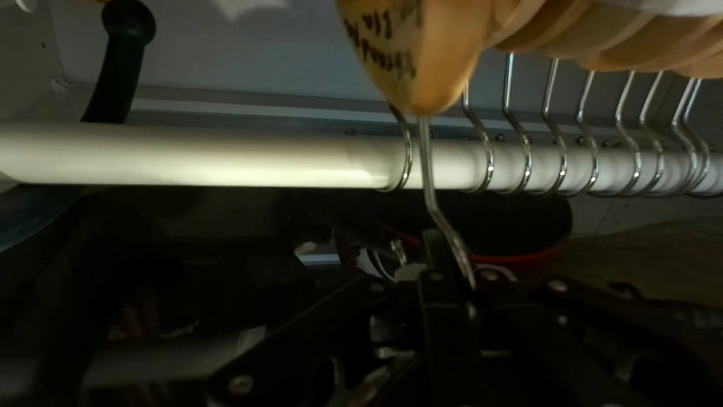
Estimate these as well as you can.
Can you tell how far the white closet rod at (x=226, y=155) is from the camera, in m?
Maybe 0.183 m.

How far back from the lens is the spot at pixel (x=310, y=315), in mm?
Estimated at 105 mm.

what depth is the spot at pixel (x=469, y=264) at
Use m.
Looks like 0.131 m.

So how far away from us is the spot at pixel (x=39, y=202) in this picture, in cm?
16.2 cm from the camera.

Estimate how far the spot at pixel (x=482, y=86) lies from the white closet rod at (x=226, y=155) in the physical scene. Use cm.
That's roughly 36.5 cm.

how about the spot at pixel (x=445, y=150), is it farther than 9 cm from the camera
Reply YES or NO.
YES

